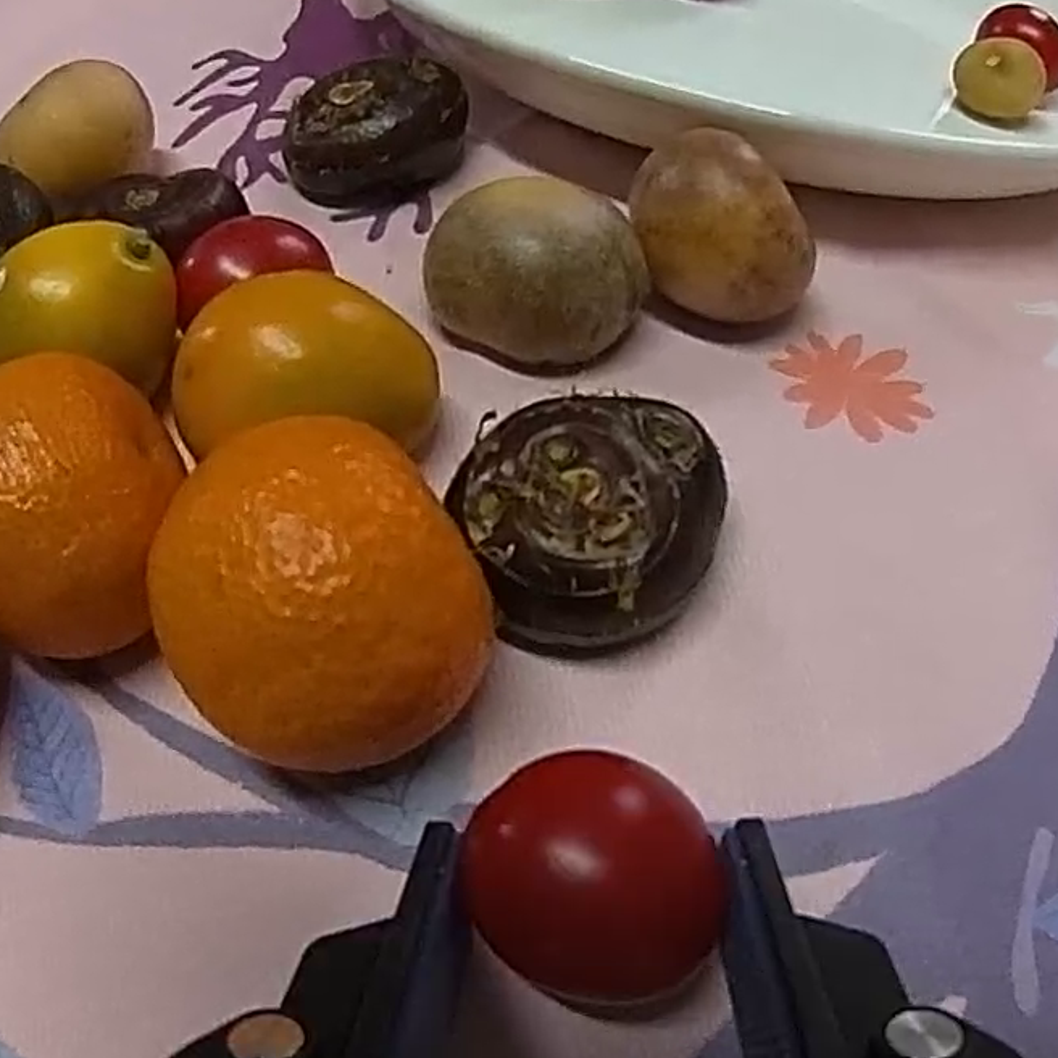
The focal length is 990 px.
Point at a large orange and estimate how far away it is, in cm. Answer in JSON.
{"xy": [320, 599], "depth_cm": 11.0}
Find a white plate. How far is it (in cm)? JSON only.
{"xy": [849, 16], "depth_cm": 28.6}
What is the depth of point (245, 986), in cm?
11.7
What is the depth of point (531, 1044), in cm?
11.8
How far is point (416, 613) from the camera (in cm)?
11.4
